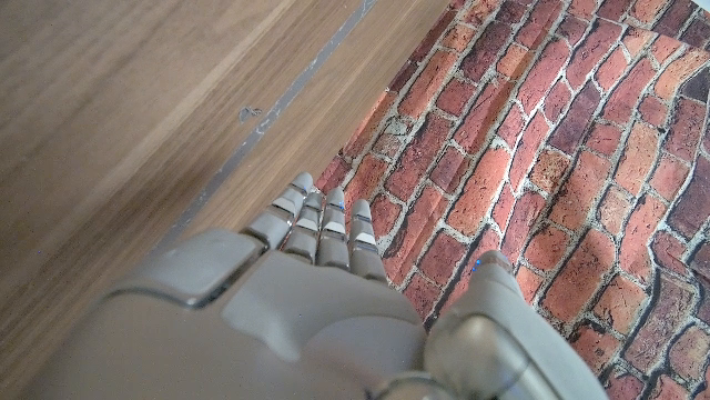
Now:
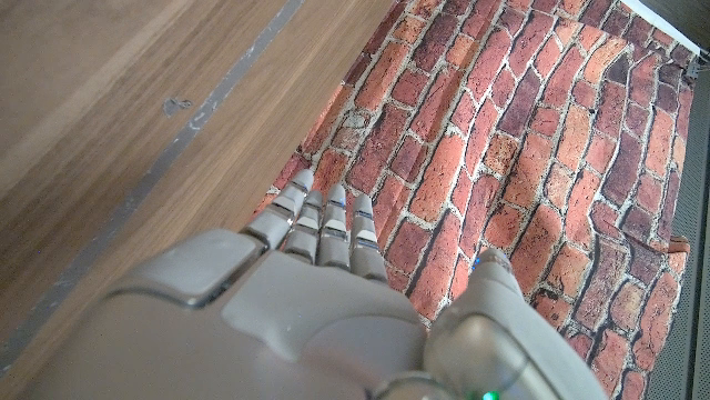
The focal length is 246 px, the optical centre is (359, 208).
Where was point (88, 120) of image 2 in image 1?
[184, 126]
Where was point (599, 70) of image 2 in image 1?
[674, 85]
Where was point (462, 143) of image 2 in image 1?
[507, 157]
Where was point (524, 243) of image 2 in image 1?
[569, 269]
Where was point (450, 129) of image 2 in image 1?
[496, 142]
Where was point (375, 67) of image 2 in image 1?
[421, 75]
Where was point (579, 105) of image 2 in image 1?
[646, 122]
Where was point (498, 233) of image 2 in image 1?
[540, 255]
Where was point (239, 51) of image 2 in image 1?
[304, 64]
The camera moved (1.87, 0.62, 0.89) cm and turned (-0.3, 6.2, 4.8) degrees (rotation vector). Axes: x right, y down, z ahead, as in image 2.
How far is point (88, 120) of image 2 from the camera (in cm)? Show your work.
Same point in image 1: (184, 126)
Lens distortion: small
With the camera's turn undone = (184, 126) rotated by (0.3, -6.2, -4.8) degrees = (133, 134)
Shift in x = 133 - 88 = 45 px
Pixels from centre = 133 - 359 = -226 px
Depth = (focal length * move right - pixels from centre * move ahead) / shift = (246 * 1.87 - (-226) * 0.89) / 45 = (460.02 - (-201.14)) / 45 = 661.16 / 45 = 14.7 cm
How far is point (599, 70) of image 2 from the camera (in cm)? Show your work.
Same point in image 1: (674, 85)
Lens distortion: small, but non-square pixels can throw off triangulation
Depth: about 67.4 cm
